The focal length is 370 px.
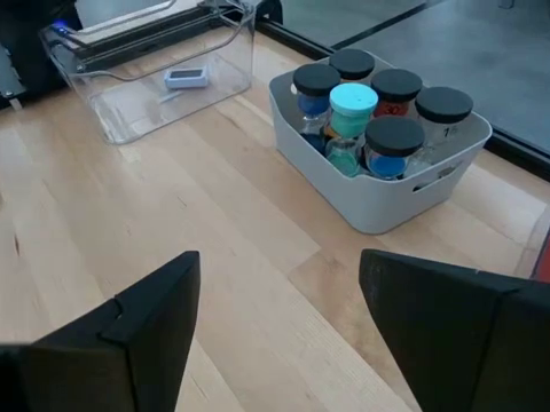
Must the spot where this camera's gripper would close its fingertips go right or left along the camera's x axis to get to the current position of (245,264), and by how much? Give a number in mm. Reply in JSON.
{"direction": "left", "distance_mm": 31}

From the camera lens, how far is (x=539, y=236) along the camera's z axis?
0.322m

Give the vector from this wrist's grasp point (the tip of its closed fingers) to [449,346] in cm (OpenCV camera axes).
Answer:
(2.9, 0.7, -3.9)

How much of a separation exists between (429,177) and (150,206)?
10.88 inches

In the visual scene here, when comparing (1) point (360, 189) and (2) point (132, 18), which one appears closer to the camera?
(1) point (360, 189)

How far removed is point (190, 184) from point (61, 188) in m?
0.154

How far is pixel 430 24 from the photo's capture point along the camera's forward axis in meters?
2.548

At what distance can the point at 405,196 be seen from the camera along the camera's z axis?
32.9 centimetres

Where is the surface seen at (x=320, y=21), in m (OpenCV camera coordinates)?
(0.313, -1.297, 2.631)

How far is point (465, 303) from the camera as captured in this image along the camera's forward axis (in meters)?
0.068

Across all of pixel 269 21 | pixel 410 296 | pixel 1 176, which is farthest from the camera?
pixel 269 21

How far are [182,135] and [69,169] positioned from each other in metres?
0.145

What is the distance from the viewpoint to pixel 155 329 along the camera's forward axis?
0.069 metres

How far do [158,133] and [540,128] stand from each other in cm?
193.5

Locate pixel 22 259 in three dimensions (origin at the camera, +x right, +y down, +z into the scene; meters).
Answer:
(-0.252, 0.053, 0.354)

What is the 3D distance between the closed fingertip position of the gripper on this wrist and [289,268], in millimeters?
238

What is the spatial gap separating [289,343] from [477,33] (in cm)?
275.8

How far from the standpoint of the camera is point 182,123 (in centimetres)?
49.8

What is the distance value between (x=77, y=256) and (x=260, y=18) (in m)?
0.527

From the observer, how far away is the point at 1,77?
0.504 meters

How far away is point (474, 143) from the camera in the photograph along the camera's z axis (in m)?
0.360

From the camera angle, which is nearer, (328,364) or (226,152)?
(328,364)

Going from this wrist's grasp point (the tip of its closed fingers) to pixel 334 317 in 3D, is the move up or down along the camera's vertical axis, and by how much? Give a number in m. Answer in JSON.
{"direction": "down", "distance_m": 0.074}

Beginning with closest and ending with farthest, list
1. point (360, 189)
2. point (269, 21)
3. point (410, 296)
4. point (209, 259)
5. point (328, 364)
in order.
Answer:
point (410, 296), point (328, 364), point (360, 189), point (209, 259), point (269, 21)

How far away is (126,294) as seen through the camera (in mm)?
75

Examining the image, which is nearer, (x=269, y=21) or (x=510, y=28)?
(x=269, y=21)

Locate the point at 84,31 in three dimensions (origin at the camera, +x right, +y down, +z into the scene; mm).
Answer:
(-356, -326, 670)
